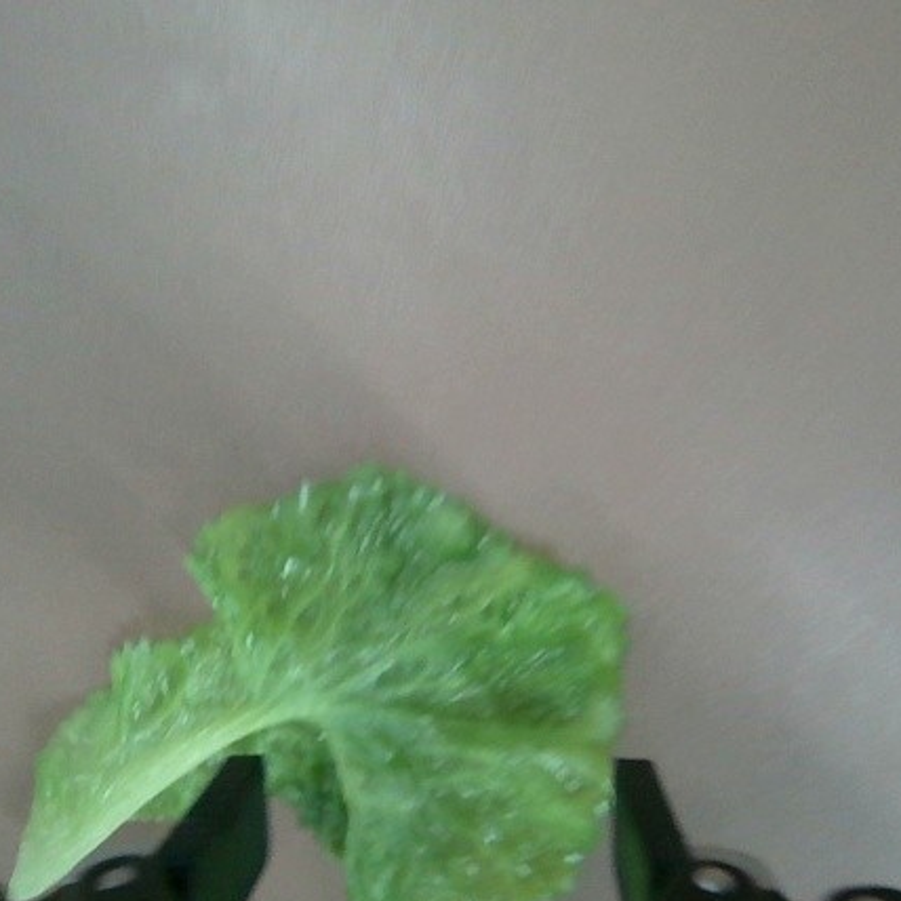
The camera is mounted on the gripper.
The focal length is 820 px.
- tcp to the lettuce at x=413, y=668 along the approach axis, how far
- That'd be 51 mm.
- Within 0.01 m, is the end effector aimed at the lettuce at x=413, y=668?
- nope
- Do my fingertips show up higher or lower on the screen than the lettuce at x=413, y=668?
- The fingertips are lower in the camera image.
